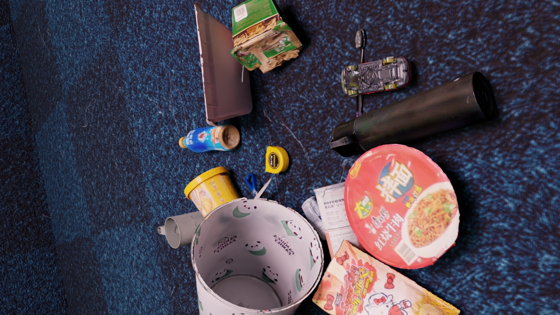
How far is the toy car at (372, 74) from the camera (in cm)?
65.0
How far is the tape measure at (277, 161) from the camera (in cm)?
85.4
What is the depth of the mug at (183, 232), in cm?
110.2
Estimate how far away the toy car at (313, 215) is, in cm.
78.7
